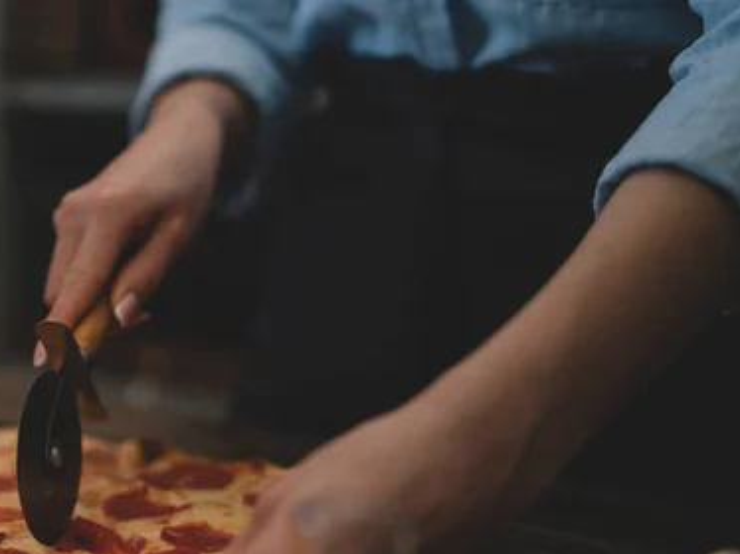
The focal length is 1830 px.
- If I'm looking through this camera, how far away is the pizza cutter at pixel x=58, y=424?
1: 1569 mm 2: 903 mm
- 2
